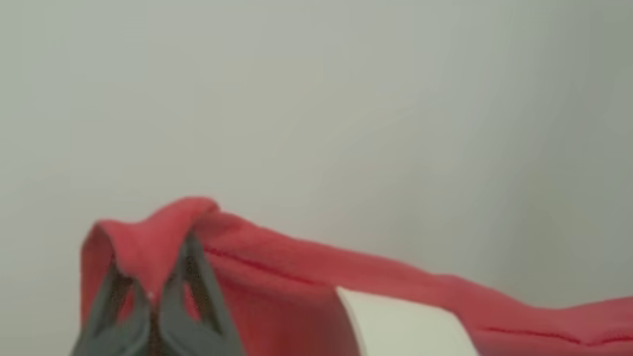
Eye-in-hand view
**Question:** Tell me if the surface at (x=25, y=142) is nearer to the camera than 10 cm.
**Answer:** no

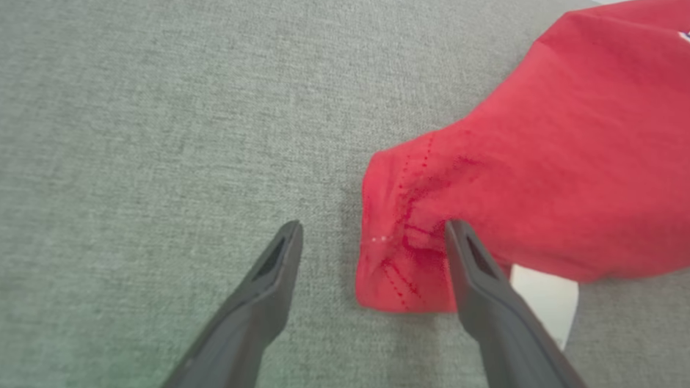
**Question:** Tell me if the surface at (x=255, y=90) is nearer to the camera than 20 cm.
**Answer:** yes

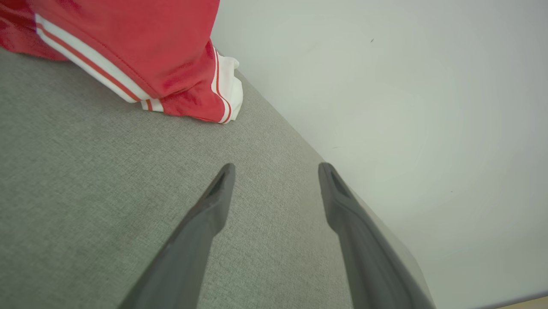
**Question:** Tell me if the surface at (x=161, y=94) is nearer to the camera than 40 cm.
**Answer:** yes

